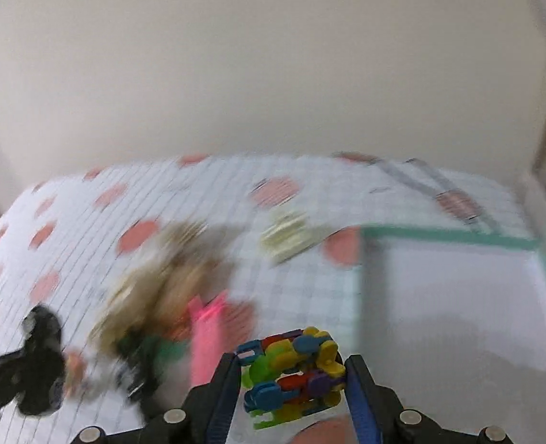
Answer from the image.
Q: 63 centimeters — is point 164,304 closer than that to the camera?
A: yes
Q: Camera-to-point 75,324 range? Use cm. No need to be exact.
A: roughly 29 centimeters
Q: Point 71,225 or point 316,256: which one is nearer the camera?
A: point 316,256
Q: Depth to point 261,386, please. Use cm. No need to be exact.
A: roughly 10 centimeters
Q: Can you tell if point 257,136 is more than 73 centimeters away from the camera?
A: no
